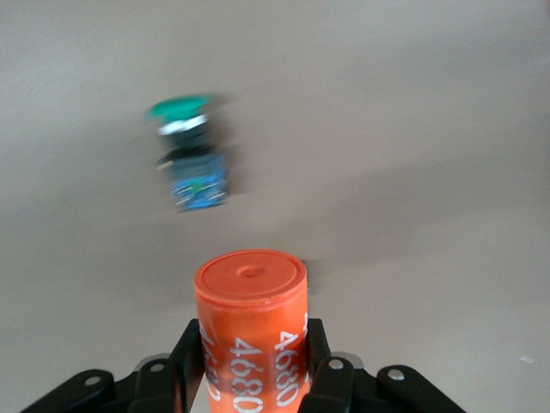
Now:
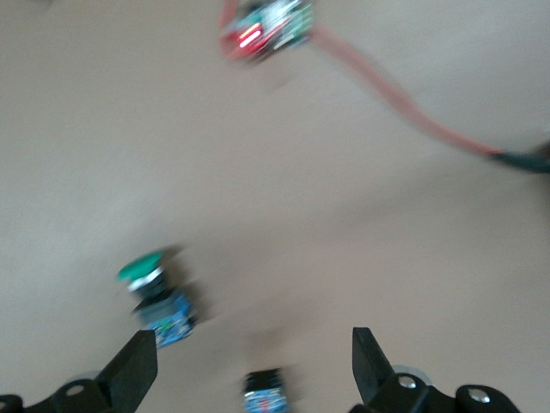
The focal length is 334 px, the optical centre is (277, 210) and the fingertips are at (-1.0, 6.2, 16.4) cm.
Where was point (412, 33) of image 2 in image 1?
out of view
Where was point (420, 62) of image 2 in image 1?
out of view
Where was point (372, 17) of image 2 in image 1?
out of view
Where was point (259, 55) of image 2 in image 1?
out of view
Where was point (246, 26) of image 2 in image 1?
out of view
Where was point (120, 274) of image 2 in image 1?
[155, 109]
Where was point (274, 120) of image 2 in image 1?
out of view
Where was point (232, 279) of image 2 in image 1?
[283, 151]
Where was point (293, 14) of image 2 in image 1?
out of view
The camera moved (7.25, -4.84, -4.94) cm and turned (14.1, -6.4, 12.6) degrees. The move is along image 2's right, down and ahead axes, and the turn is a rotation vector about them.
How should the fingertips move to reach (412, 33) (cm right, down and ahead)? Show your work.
In image 1: out of view, so can't triangulate
Estimated depth ≈ 27.2 cm
Right of the camera ≈ 11.1 cm
Down from the camera ≈ -14.6 cm
From the fingertips = (right, down, depth) − fingertips = (11.1, -14.6, 27.2) − (-1.0, 6.2, 16.4) = (12.1, -20.8, 10.8) cm
Is that point where the fingertips would close? no
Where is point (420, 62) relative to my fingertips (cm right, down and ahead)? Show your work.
In image 1: out of view, so can't triangulate
Estimated depth ≈ 27.6 cm
Right of the camera ≈ 11.9 cm
Down from the camera ≈ -12.4 cm
From the fingertips = (right, down, depth) − fingertips = (11.9, -12.4, 27.6) − (-1.0, 6.2, 16.4) = (12.9, -18.6, 11.2) cm
Is that point where the fingertips would close? no
